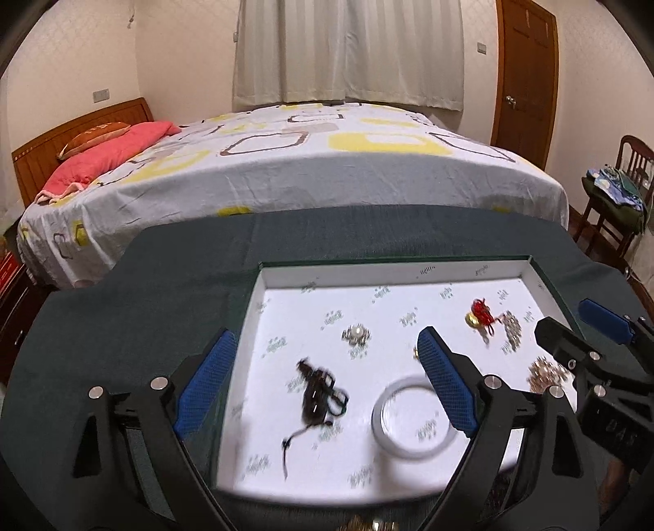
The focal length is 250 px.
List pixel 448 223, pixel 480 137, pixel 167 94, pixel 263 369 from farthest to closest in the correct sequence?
pixel 480 137, pixel 167 94, pixel 448 223, pixel 263 369

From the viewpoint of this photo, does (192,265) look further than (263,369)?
Yes

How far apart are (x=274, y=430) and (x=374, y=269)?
0.177m

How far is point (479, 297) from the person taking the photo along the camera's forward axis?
24.3 cm

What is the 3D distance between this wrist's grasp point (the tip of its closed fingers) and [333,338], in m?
0.093

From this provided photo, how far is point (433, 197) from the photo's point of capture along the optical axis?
0.447 m

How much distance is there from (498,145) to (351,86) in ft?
4.425

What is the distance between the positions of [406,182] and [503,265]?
9.92 inches

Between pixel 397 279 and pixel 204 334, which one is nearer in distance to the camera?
pixel 204 334

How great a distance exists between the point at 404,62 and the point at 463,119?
672 mm

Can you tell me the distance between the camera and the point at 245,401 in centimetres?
17.1

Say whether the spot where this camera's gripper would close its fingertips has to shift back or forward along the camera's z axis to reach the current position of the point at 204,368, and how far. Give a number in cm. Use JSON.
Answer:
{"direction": "back", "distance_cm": 4.9}

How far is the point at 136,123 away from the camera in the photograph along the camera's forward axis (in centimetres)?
130.5

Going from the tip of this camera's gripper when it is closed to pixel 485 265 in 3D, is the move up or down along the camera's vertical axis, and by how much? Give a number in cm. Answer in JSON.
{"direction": "up", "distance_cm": 3.3}

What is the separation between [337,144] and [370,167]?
107 millimetres

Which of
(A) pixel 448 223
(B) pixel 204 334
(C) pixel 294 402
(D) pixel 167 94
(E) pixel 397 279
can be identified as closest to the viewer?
(C) pixel 294 402

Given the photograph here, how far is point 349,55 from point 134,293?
5.922 ft

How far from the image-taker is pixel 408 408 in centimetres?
16.3

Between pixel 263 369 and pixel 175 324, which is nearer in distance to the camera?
pixel 263 369

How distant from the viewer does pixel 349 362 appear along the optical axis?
19.9 centimetres

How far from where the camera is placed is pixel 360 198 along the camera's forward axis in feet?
1.484

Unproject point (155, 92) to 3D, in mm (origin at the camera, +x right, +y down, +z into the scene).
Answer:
(-1397, -1390, 1322)

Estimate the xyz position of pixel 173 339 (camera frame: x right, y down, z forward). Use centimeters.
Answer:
(-15.8, 7.7, 21.5)

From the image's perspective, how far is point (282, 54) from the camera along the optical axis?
1.238 meters

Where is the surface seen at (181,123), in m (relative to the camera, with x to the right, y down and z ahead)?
(-1.160, -1.124, 1.533)

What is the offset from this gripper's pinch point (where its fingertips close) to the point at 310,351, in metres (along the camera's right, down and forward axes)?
(-0.014, 0.041, 0.078)

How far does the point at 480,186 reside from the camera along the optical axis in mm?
433
